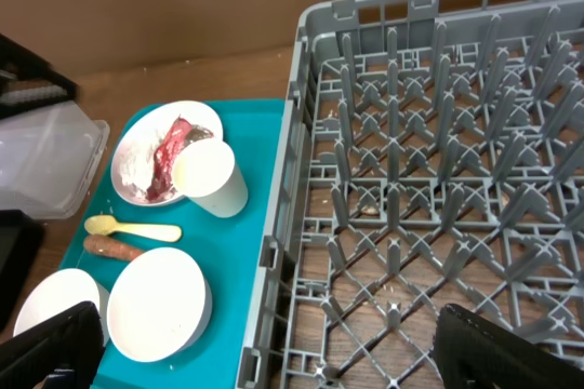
Along the tool's pointing axis, how far past the tip is the grey dish rack @ x=445, y=162? Give it in cm. Number only.
=> 28.3
In image terms, is the grey dish rack @ x=445, y=162 left of the end effector?
=> nope
